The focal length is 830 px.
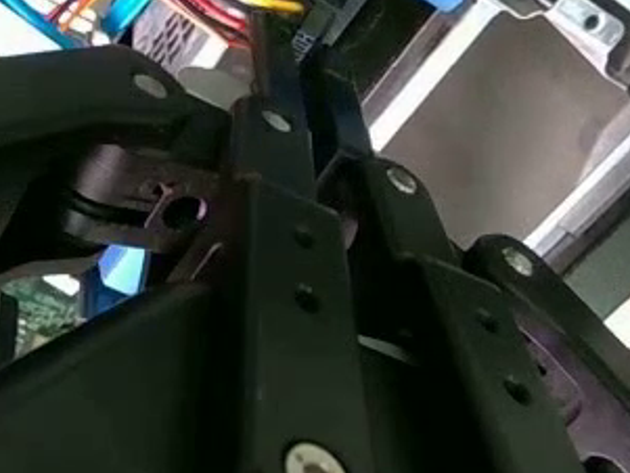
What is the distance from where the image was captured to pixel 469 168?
24.4 centimetres

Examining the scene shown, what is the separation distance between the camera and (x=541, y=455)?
81 millimetres

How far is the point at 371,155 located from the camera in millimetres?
136

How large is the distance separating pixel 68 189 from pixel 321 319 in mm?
43

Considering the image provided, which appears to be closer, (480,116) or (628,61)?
(628,61)

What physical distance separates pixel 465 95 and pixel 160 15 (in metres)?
0.100

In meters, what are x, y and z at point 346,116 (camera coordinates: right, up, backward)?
(0.005, 0.021, -0.141)

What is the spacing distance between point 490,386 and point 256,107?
5.8 cm

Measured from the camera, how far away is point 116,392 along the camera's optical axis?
73mm

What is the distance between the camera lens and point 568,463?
0.272 feet

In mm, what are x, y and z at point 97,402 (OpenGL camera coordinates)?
(-19, -14, -71)

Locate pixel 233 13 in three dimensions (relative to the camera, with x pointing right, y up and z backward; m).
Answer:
(-0.016, 0.044, -0.160)

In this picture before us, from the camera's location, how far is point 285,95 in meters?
0.134

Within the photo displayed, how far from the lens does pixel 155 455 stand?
0.231 feet

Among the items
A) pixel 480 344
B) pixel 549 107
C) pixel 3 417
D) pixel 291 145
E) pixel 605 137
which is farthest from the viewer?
pixel 549 107

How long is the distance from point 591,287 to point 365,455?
5.01 inches

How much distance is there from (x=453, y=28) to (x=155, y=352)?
108 millimetres

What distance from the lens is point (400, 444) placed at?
0.086 meters

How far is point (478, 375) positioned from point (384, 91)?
0.094m

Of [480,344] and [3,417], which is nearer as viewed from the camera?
[3,417]

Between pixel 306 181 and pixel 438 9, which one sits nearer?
pixel 306 181

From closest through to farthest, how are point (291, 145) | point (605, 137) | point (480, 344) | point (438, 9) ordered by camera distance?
1. point (480, 344)
2. point (291, 145)
3. point (438, 9)
4. point (605, 137)

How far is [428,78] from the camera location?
0.169 meters
